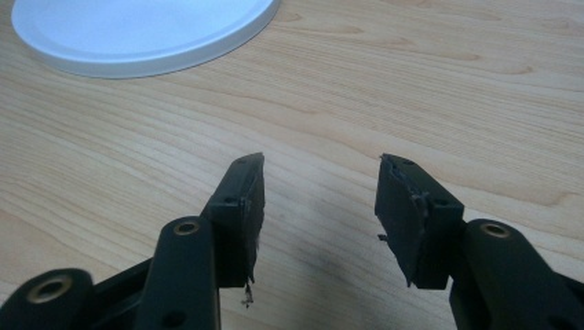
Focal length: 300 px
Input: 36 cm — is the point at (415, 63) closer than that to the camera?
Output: yep
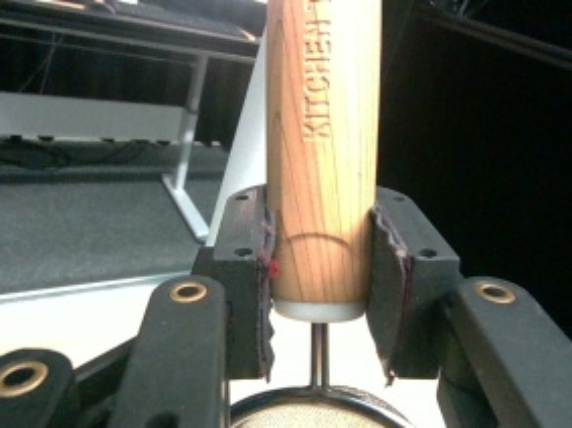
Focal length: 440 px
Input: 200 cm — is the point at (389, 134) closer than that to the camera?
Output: yep
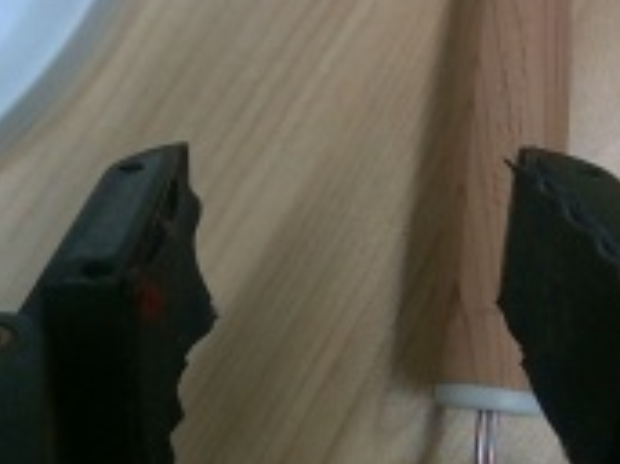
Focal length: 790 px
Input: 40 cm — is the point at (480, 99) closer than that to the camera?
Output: yep
